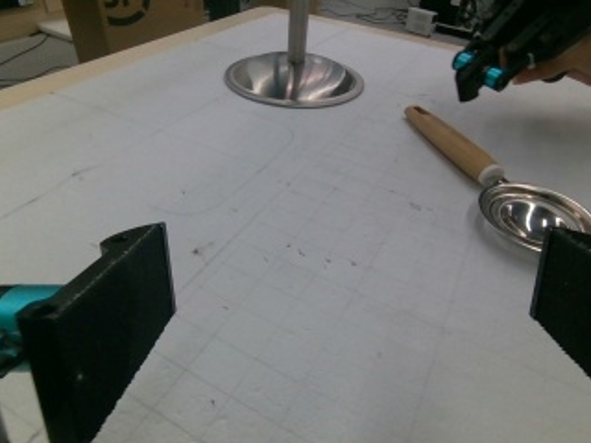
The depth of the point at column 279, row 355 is 0.18 meters.
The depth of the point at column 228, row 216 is 0.25 meters.
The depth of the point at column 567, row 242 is 0.08 meters.
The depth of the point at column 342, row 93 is 0.40 meters.
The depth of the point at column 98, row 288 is 0.07 meters.
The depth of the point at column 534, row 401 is 0.17 meters.
